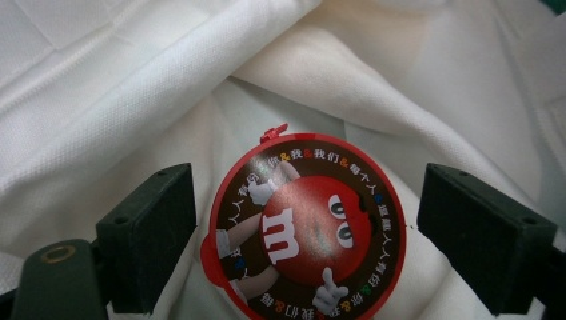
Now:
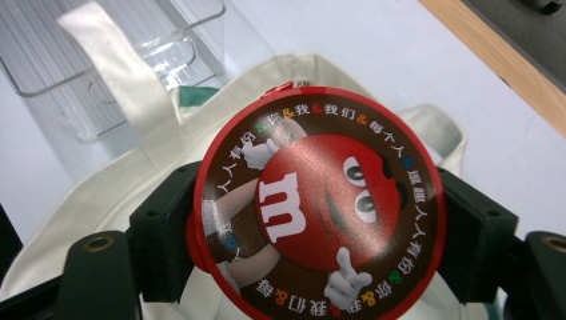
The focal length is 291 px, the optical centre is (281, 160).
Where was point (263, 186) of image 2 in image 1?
moved
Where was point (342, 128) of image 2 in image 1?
moved
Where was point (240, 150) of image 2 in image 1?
moved
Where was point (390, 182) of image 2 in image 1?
moved
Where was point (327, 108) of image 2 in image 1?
moved
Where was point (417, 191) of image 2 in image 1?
moved
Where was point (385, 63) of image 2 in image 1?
out of view
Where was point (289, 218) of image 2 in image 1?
moved
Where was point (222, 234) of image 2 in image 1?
moved
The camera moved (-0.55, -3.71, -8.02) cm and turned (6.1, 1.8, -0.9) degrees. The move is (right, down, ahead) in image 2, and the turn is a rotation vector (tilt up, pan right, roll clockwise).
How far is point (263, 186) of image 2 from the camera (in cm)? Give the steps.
Same point in image 1: it moved, so can't triangulate
Depth by eye ≈ 7.9 cm
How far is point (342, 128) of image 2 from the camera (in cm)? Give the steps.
Same point in image 1: it moved, so can't triangulate
Depth by eye ≈ 8.3 cm
